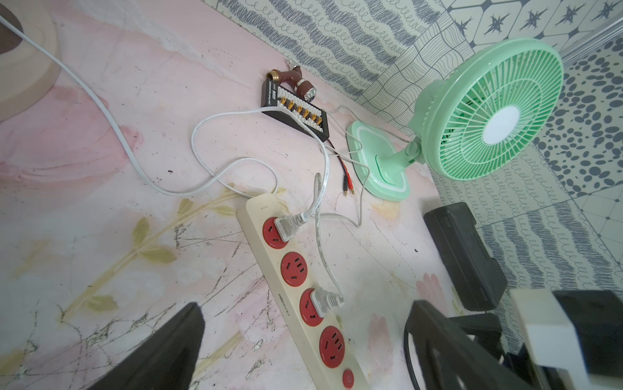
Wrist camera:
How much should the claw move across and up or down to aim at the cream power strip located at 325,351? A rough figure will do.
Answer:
0.02 meters right, 0.17 meters down
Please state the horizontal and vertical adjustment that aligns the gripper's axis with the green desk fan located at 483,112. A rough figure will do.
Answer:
0.27 meters right, 0.04 meters up
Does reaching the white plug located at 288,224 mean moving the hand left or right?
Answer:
left
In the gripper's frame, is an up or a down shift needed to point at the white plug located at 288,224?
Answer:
down
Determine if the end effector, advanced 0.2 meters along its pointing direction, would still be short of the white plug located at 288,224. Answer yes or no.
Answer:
no
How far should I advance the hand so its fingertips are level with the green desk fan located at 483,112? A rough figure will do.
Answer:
0.29 meters
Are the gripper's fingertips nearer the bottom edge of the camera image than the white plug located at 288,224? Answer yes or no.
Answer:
yes
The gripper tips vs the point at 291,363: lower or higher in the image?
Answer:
higher
